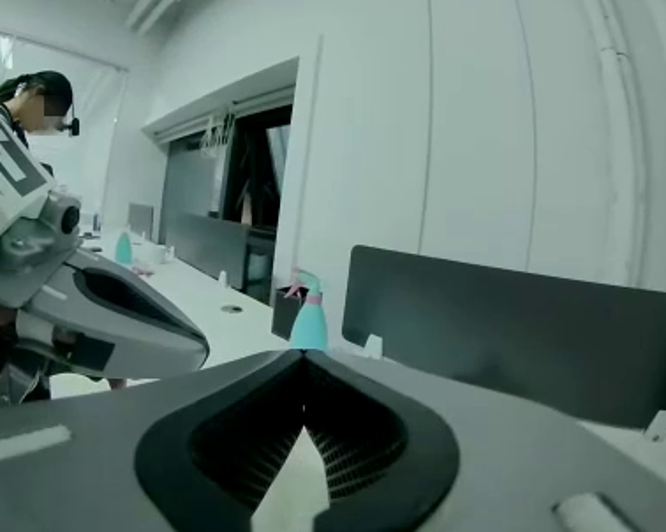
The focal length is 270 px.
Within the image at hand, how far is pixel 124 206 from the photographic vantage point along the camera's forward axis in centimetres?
217.0

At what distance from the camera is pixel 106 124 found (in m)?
1.802

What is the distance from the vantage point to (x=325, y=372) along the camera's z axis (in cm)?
9.9

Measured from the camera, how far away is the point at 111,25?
1.425 m

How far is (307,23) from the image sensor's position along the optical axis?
89.5 cm

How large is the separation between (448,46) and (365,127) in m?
0.386

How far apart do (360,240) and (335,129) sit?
1.368 ft

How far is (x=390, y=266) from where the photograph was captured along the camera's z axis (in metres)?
0.559

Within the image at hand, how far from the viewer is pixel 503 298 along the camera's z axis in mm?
432

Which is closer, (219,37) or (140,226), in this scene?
(219,37)

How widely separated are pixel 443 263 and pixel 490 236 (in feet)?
0.935

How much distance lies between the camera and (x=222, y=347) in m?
0.551

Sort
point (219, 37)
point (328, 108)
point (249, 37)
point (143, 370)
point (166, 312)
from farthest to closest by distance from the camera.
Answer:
point (219, 37), point (249, 37), point (328, 108), point (166, 312), point (143, 370)

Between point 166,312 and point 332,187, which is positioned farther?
point 332,187

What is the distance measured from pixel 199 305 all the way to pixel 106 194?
2345mm

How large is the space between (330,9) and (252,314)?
126.9 cm

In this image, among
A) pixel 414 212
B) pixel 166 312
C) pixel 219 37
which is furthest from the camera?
pixel 219 37

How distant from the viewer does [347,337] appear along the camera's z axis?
0.642 m

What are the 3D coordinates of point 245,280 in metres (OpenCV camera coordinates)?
(-0.298, 0.057, 0.894)

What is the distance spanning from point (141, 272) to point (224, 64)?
132.4 cm

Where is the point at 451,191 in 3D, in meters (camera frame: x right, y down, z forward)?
(0.341, -0.201, 0.706)

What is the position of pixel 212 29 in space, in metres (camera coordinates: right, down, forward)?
(-0.877, -1.725, 1.344)

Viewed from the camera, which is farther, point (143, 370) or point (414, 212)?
point (414, 212)
